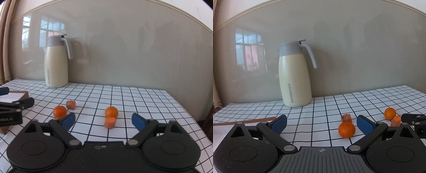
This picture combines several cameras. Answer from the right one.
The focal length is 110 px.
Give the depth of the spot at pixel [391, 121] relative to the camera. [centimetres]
27.2cm
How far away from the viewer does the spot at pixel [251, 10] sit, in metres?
0.452m
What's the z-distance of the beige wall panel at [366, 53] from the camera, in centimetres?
52.2cm
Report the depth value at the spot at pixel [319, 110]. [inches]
16.3in
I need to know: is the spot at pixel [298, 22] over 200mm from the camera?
Yes
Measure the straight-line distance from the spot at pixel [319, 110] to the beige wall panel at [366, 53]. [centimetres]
37.6cm
